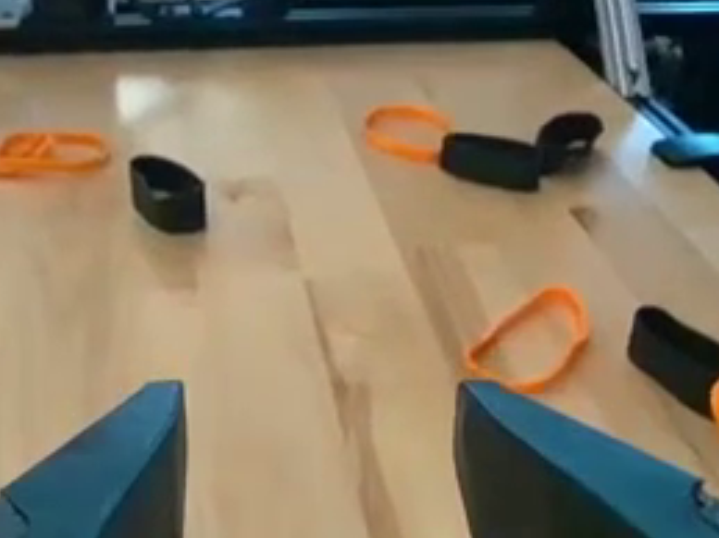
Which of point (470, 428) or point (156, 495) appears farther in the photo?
point (470, 428)

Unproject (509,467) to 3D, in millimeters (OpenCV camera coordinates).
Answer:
(15, 20, 92)

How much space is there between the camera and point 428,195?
474mm

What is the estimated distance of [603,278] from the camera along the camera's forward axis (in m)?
0.417

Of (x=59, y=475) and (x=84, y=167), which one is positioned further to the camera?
(x=84, y=167)

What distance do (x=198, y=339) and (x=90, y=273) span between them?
71 millimetres

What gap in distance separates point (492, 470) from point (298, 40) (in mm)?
588

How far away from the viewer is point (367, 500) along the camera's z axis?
11.57 inches

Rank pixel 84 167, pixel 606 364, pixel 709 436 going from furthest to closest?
pixel 84 167
pixel 606 364
pixel 709 436

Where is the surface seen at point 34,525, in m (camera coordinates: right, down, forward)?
(-0.025, 0.020, 0.066)

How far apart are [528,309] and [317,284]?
0.090 m

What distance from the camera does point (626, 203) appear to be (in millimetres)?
477

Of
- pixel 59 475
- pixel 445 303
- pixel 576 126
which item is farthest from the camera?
pixel 576 126

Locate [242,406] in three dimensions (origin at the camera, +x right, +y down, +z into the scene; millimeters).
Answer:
(-44, 51, 328)

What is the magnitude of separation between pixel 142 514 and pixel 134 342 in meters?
0.285

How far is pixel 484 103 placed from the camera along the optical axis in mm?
578

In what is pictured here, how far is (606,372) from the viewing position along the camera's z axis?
361 mm

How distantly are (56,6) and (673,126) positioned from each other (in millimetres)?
414

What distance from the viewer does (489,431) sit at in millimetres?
97

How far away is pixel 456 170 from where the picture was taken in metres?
0.490

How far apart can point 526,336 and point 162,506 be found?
0.304m

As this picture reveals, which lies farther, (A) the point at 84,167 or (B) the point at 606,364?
(A) the point at 84,167

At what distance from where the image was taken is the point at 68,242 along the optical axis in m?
0.412
